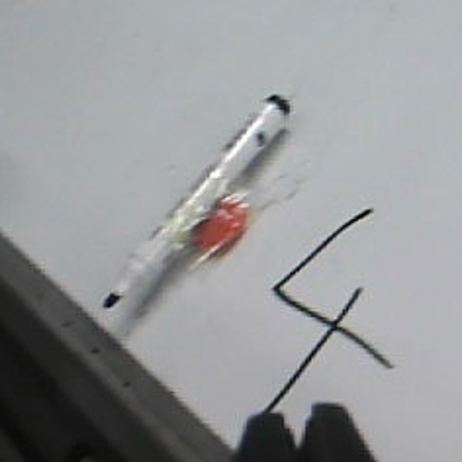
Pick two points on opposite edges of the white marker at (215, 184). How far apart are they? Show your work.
Real size ≈ 13.3 cm
Edge pixels: (111, 306), (287, 102)
Size in pixels = sqrt((287 - 111)^2 + (306 - 102)^2) = 269 px
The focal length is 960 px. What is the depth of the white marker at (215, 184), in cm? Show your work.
Depth = focal length * real size / size in pixels = 960 * 13.3 / 269 = 47.5 cm
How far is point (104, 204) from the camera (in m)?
0.521
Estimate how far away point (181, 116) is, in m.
0.533
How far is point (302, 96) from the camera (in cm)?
49.1
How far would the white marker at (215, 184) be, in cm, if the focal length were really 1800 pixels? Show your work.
Depth = focal length * real size / size in pixels = 1800 * 13.3 / 269 = 89.0 cm
